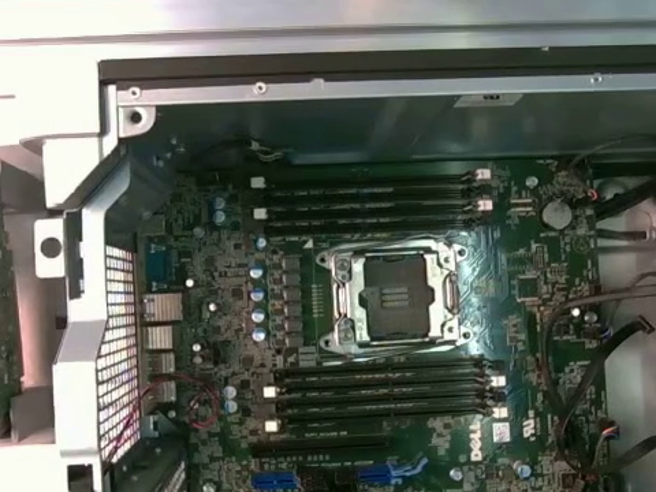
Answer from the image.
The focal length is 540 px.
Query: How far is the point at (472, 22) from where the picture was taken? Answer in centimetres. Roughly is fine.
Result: 40
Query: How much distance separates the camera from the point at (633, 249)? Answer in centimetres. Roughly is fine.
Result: 39
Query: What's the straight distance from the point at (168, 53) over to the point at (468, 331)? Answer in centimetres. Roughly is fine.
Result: 29
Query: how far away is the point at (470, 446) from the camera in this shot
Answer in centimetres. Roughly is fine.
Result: 36
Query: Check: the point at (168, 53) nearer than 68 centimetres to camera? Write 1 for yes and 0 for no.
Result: 1
